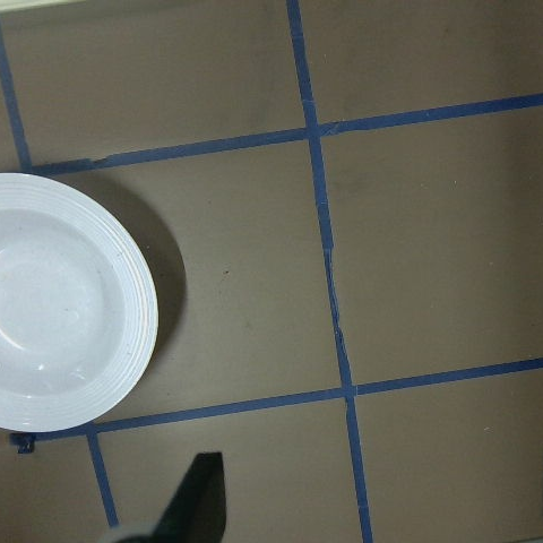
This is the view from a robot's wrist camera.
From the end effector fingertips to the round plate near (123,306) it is 35 centimetres.
